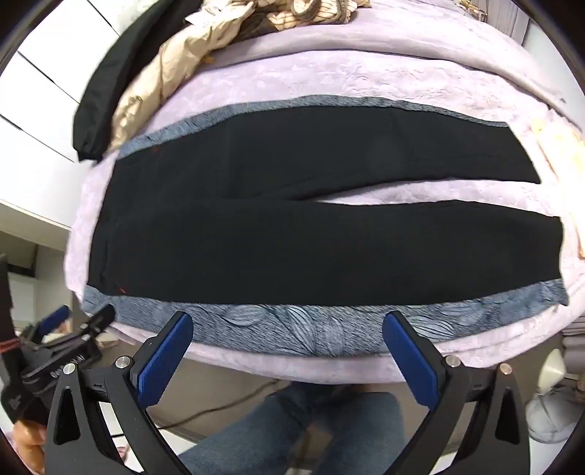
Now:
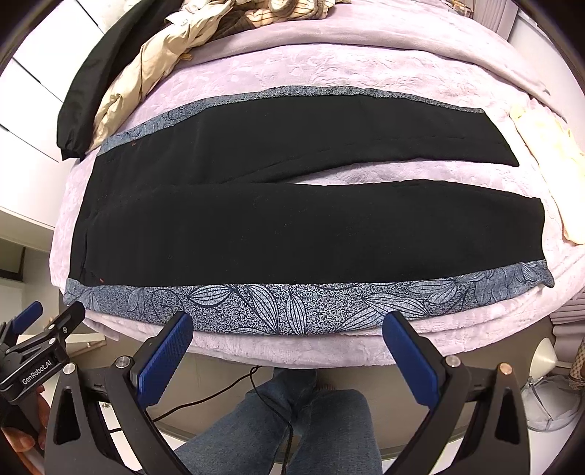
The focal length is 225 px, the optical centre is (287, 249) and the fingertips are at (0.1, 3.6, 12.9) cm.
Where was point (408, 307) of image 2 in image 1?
[439, 330]
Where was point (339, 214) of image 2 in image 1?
[377, 236]
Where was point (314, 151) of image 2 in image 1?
[350, 168]
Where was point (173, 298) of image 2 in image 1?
[204, 316]
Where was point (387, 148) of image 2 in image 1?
[420, 165]
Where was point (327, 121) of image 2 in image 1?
[362, 137]
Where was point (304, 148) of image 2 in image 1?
[339, 165]
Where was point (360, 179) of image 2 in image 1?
[395, 199]
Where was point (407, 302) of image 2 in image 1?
[439, 325]
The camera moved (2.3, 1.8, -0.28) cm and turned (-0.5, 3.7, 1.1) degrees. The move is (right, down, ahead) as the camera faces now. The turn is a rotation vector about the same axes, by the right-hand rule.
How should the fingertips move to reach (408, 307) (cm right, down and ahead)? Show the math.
Match in image 1: (439, 330)
Lens distortion: too large to triangulate
Depth by eye ≈ 17.6 cm
Right of the camera ≈ 10.8 cm
Down from the camera ≈ 5.2 cm
From the fingertips = (right, down, depth) - fingertips = (10.8, 5.2, 17.6) - (0.1, 3.6, 12.9) = (10.7, 1.6, 4.7) cm
Would closing now pinch that exact spot? no
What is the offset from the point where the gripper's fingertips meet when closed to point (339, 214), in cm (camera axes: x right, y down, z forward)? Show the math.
Match in image 1: (377, 236)
Lens distortion: too large to triangulate
Depth by eye ≈ 20.7 cm
Right of the camera = (x - centre x) × depth / focal length = (339 - 287) × 20.7 / 225 = 4.8 cm
Down from the camera = (y - centre y) × depth / focal length = (214 - 249) × 20.7 / 225 = -3.2 cm
From the fingertips = (right, down, depth) - fingertips = (4.8, -3.2, 20.7) - (0.1, 3.6, 12.9) = (4.7, -6.8, 7.8) cm
Would closing now pinch that exact spot? no
